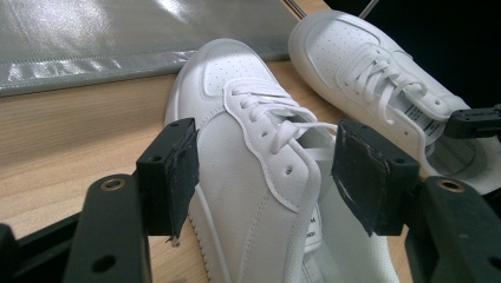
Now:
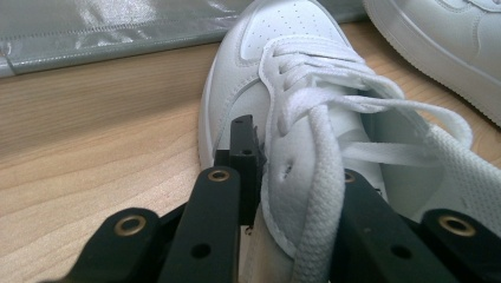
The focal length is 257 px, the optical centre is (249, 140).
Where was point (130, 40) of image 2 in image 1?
[106, 69]
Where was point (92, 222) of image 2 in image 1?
hidden
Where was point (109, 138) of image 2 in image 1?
[90, 154]
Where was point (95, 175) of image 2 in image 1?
[79, 185]
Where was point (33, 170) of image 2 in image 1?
[23, 181]
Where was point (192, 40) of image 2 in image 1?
[160, 71]
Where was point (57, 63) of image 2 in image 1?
[39, 87]
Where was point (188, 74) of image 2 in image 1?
[157, 100]
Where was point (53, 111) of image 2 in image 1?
[38, 130]
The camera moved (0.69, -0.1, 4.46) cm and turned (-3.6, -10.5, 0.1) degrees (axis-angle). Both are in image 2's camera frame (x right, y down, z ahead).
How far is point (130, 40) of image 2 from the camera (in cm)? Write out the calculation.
Match in image 1: (106, 69)
Lens distortion: small
Corrected for the turn = (106, 69) rotated by (3.6, 10.5, -0.1) degrees = (160, 58)
Parallax in x = 160 − 130 = 30 px
Pixels from centre = 160 − 249 = -89 px
Depth = (focal length × move right − pixels from centre × move ahead) / parallax = (257 × 0.69 − (-89) × 4.46) / 30 = (177.33 − (-396.94)) / 30 = 574.27 / 30 = 19.1 cm
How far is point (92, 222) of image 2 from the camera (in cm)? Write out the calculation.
Match in image 1: hidden, so can't triangulate
Estimated depth ≈ 12.9 cm
